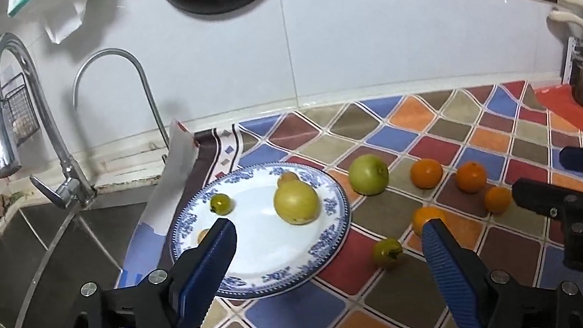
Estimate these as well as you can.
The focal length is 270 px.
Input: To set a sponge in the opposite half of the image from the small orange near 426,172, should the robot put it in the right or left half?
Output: Left.
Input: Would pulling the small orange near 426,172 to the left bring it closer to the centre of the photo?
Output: Yes.
